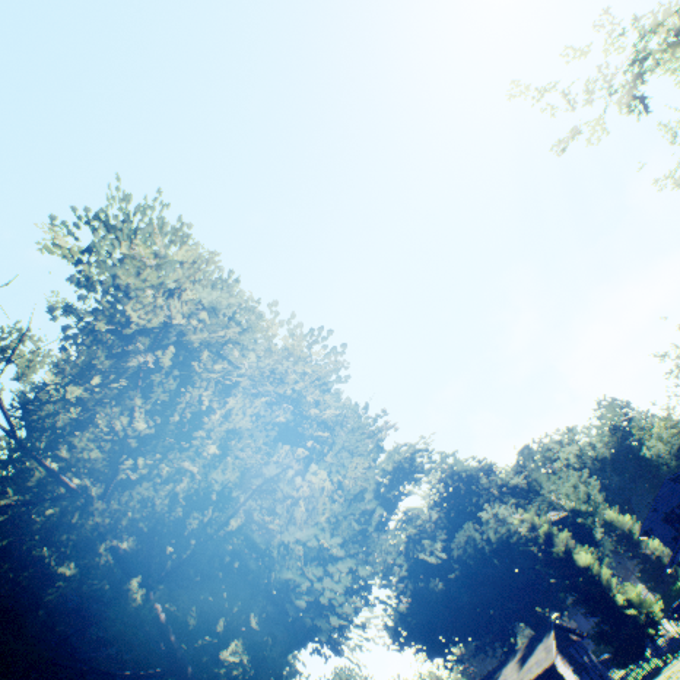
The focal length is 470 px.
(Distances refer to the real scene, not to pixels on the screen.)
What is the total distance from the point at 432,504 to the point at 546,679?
95.9ft

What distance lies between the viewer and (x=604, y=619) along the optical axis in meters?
38.4

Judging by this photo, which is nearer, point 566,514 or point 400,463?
point 400,463

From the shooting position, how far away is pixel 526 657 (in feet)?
116

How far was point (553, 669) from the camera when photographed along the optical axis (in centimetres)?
3227

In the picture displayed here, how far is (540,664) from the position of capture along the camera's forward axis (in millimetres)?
32363

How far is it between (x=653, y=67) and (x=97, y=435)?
2626 centimetres

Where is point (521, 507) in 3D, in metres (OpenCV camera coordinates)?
(23.42, 21.88, 59.16)

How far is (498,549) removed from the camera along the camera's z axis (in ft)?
160

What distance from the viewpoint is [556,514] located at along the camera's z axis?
54.7 m

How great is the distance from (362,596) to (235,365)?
1337 centimetres

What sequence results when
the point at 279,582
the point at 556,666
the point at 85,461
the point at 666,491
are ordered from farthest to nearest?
1. the point at 666,491
2. the point at 556,666
3. the point at 279,582
4. the point at 85,461

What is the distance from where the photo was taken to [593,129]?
22.6 meters

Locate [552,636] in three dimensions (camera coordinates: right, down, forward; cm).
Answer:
(1652, 2327, 3471)

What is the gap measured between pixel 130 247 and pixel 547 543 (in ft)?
149

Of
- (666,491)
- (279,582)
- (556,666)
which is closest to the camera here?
(279,582)

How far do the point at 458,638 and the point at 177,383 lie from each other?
4174 cm

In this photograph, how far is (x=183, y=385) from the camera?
2155cm

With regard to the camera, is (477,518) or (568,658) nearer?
(568,658)

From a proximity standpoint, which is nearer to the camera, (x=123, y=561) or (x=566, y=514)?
(x=123, y=561)

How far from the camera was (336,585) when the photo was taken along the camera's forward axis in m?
16.9

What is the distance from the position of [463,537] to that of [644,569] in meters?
40.7

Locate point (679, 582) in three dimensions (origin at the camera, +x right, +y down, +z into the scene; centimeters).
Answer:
(4702, 3400, 6308)
